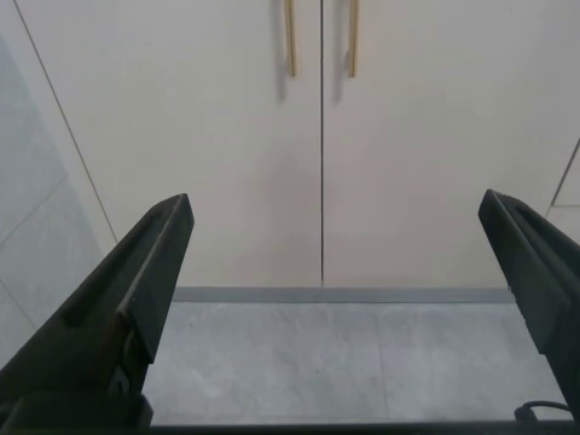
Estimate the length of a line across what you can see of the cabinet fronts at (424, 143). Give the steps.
True size ≈ 40.0 cm
Edge pixels: (324, 143), (576, 143)
Size in the image = 576 - 324 = 252 px
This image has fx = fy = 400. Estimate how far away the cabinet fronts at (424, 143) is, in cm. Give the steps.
Distance = focal length * true size / size in the image = 400 * 40.0 / 252 = 63.5 cm
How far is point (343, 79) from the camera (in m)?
0.563
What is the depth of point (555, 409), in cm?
76.5
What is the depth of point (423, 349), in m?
0.867
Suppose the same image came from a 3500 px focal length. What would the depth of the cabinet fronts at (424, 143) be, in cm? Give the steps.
Distance = focal length * true size / size in the image = 3500 * 40.0 / 252 = 555.6 cm
